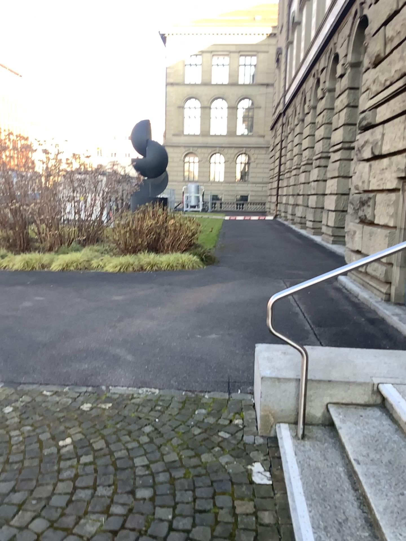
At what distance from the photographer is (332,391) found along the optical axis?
2926 millimetres

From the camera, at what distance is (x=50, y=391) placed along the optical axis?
12.4ft

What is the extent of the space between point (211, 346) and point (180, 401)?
1313 millimetres

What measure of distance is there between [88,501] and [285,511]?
1039 mm

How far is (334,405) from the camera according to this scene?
9.64ft

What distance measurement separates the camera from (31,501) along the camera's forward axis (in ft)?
7.75

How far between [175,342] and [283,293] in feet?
8.32

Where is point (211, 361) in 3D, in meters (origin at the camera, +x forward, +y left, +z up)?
(4.47, -0.09, -0.97)

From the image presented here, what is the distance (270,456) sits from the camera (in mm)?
2830

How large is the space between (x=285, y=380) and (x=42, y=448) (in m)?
1.65

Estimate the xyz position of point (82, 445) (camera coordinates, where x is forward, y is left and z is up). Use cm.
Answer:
(293, 78, -119)

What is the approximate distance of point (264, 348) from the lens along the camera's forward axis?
11.1 ft

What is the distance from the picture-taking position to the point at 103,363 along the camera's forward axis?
14.4 ft

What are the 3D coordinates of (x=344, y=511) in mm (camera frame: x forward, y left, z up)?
(2170, -691, -1198)

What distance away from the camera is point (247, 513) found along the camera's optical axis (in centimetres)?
231

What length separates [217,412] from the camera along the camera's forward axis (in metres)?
3.42

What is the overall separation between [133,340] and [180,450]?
221 centimetres
